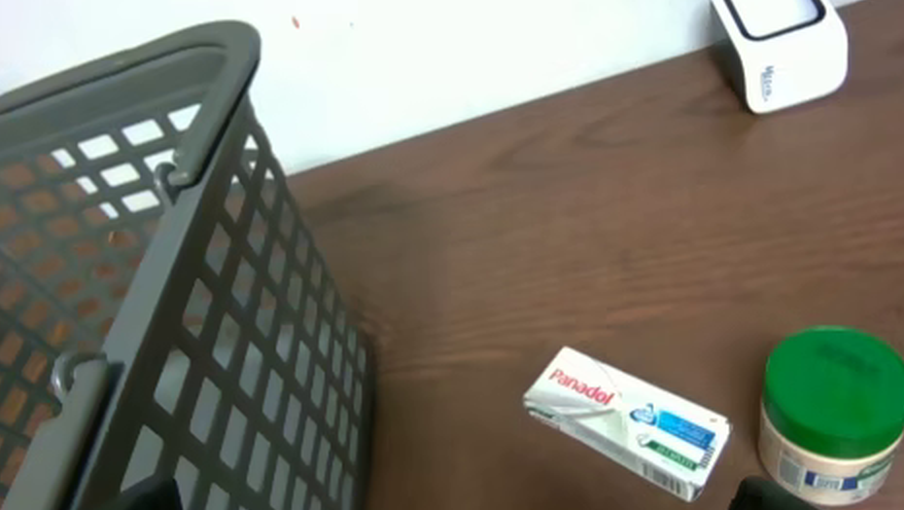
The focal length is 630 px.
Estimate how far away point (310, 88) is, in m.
0.693
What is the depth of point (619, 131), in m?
0.626
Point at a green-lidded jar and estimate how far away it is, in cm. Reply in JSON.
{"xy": [836, 392], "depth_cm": 30.7}
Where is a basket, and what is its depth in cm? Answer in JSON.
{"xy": [34, 273], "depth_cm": 45.7}
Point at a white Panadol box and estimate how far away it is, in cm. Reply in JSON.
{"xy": [638, 423], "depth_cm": 38.7}
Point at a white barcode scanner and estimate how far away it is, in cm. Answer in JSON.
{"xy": [786, 39], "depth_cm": 53.8}
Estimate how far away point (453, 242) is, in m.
0.593
